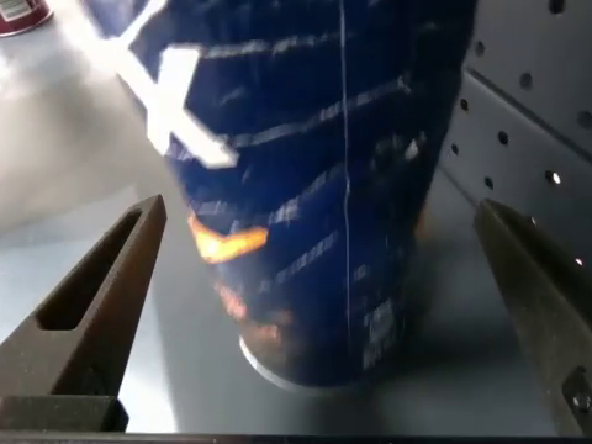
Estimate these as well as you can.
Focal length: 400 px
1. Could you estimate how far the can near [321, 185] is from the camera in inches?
The camera is 2.7 inches from the can near [321, 185].
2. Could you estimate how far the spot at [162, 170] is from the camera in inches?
The camera is 9.3 inches from the spot at [162, 170].
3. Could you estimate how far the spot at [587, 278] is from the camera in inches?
The camera is 3.4 inches from the spot at [587, 278].
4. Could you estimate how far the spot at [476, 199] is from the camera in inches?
The camera is 7.2 inches from the spot at [476, 199].
